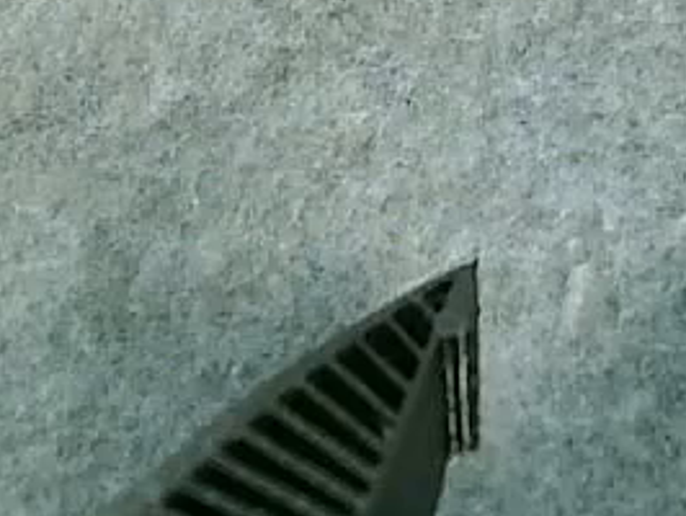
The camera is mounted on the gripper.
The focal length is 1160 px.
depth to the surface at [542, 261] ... 0.176 m
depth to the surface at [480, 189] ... 0.185 m
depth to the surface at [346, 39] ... 0.206 m
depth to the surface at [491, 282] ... 0.179 m
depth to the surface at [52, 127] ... 0.233 m
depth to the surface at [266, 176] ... 0.205 m
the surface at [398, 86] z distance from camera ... 0.198 m
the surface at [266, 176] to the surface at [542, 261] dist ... 0.054 m
